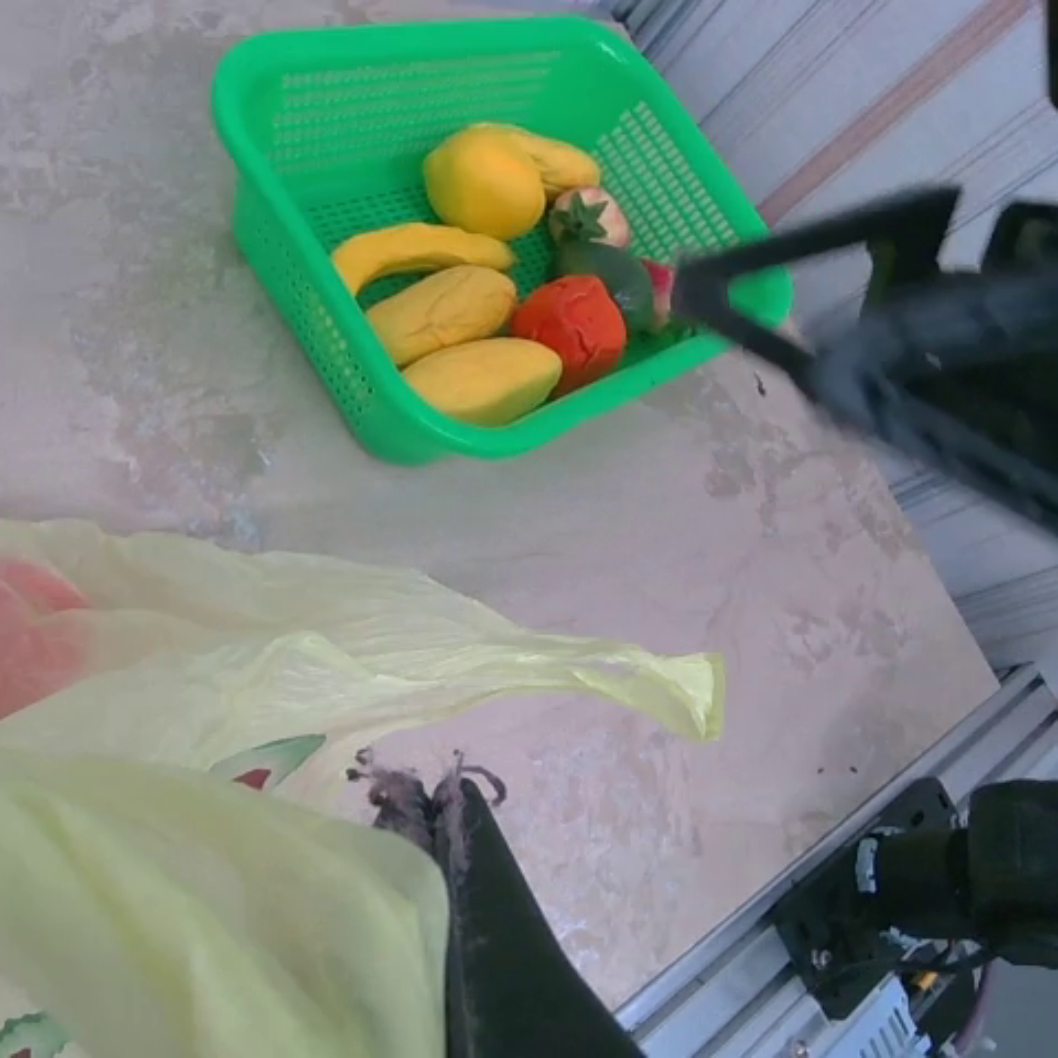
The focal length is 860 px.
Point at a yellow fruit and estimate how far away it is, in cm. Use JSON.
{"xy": [463, 303], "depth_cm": 51.2}
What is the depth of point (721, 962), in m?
0.481
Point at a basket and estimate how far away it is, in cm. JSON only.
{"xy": [331, 115], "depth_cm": 52.0}
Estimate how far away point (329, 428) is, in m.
0.497
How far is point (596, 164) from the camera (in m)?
0.668
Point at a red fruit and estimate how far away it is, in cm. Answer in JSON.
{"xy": [571, 314], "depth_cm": 52.7}
